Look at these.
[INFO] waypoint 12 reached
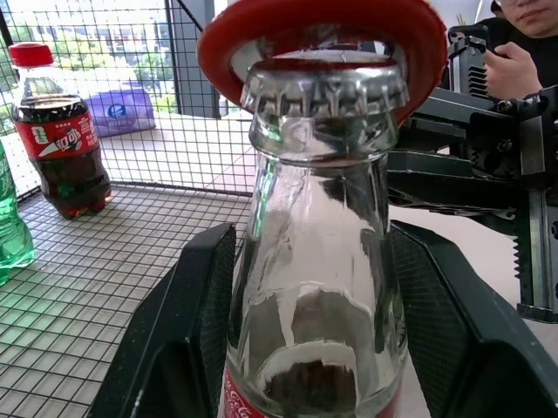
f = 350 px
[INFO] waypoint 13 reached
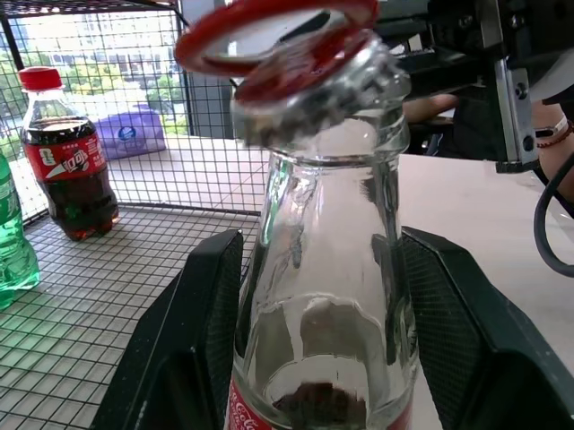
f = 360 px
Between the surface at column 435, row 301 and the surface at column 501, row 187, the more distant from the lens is the surface at column 501, row 187.
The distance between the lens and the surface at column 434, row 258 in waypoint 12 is 8 centimetres.
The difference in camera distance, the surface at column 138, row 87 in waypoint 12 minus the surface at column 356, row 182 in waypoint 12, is 47 centimetres.
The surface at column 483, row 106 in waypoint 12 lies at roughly 12 centimetres from the camera.
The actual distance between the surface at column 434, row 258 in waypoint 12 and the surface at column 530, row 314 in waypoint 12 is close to 5 centimetres.
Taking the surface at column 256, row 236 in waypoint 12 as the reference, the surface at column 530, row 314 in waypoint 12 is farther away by 2 centimetres.
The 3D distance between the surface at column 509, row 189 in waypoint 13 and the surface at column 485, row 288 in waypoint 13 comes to 43 centimetres.
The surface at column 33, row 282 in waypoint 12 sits 26 centimetres from the camera.
